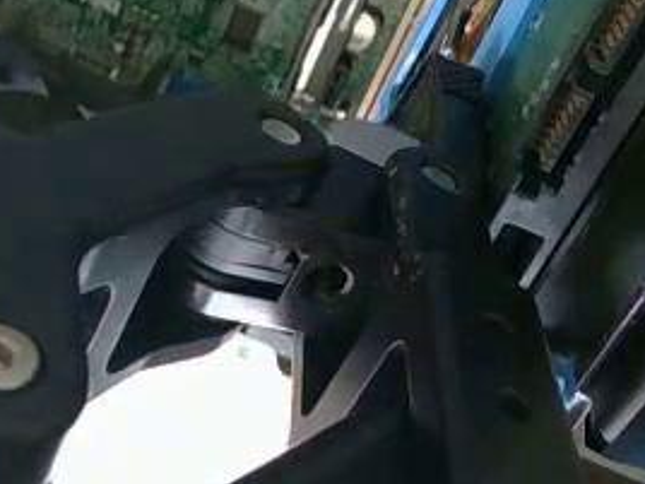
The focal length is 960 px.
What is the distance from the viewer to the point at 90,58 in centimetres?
48.6

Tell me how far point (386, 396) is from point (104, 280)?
0.029m

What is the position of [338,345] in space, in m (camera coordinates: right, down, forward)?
(0.002, 0.012, 0.109)

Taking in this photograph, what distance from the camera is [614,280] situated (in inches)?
4.99

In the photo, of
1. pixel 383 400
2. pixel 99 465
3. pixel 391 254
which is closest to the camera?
pixel 383 400

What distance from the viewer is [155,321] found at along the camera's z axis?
0.105m

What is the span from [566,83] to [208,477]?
57.9cm

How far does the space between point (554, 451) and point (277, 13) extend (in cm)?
40.3

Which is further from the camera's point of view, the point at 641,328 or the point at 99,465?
the point at 99,465

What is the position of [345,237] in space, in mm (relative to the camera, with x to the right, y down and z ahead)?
(3, -1, 110)

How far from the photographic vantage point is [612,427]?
0.395 ft

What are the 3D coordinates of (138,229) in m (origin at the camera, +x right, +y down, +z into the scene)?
(-0.017, -0.001, 0.093)

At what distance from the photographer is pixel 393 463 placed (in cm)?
8.0

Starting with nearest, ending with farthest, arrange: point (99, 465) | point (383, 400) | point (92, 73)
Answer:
1. point (383, 400)
2. point (92, 73)
3. point (99, 465)

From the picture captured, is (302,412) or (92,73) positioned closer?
(302,412)

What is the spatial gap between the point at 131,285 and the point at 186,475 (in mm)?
590

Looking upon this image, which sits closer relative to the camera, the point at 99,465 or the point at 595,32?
the point at 595,32

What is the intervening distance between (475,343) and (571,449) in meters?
0.013

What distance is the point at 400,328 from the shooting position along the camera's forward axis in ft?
0.312

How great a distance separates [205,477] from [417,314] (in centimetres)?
59.5

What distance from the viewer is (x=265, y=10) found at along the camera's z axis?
0.458 m

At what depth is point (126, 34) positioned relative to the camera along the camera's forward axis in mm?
471

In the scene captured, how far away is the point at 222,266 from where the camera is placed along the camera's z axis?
10.8 cm
